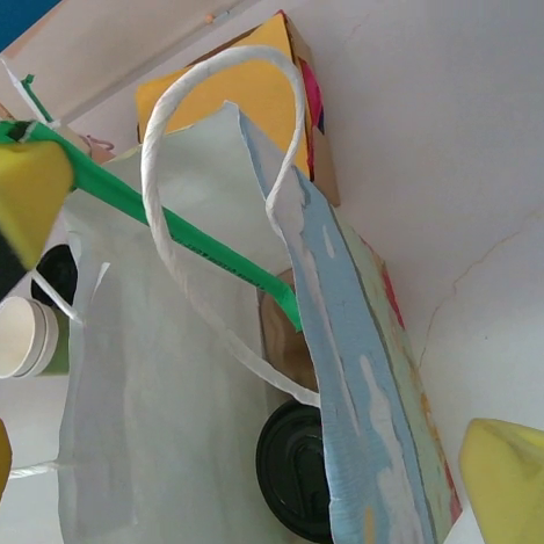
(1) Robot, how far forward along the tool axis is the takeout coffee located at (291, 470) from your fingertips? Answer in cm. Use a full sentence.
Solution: Along the gripper's pointing direction, the takeout coffee located at (291, 470) lies ahead of the fingertips by 13.2 cm.
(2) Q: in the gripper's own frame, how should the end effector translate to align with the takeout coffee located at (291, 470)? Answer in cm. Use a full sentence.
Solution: To center the takeout coffee located at (291, 470) on the tool axis, the gripper moves 3.7 cm right and 16.3 cm down.
